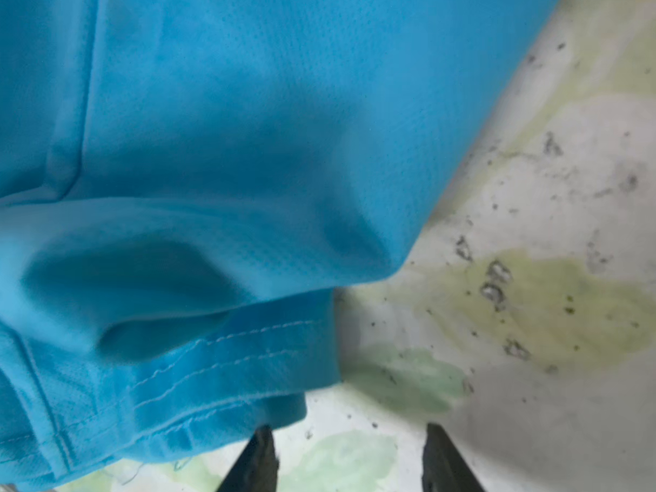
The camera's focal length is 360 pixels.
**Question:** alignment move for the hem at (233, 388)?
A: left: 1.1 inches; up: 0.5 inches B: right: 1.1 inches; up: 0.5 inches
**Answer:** A

